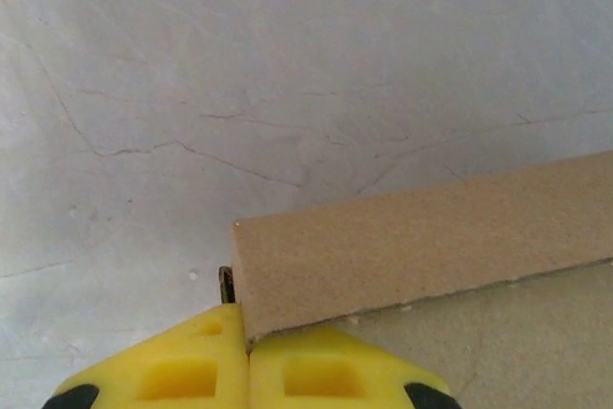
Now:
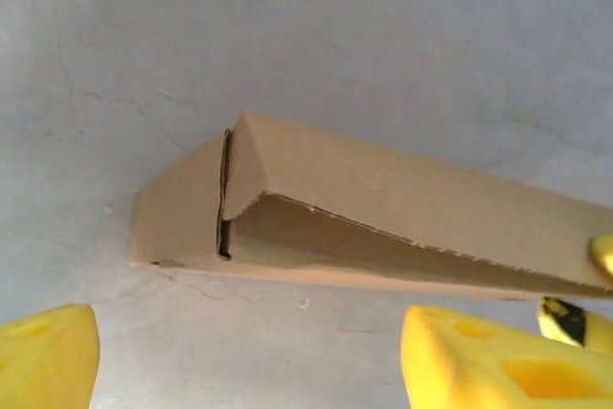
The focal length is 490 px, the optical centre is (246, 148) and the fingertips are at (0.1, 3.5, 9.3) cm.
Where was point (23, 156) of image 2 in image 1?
[78, 250]
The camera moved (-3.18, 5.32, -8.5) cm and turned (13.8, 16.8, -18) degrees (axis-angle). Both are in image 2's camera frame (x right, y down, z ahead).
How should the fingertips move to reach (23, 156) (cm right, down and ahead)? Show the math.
Same point in image 1: (78, 250)
Lens distortion: small
With the camera's turn undone = (78, 250) rotated by (-13.8, -16.8, 18) degrees = (-181, 312)
Disparity in x = -181 − 23 = -204 px
Pixels from centre = -181 − 246 = -427 px
Depth = (focal length × move right − pixels from centre × move ahead) / disparity = (490 × (-3.18) − (-427) × (-8.5)) / (-204) = (-1558.2 − 3629.5) / (-204) = -5187.7 / (-204) = 25.4 cm
Right of the camera = (x − centre x) × depth / focal length = (23 − 246) × 25.4 / 490 = -11.6 cm
Down from the camera = (y − centre y) × depth / focal length = (156 − 148) × 25.4 / 490 = 0.4 cm
Offset = (right, down, depth) − fingertips = (-11.6, 0.4, 25.4) − (0.1, 3.5, 9.3) = (-11.7, -3.1, 16.1) cm
If I closed now, would that point be between the fingertips? no
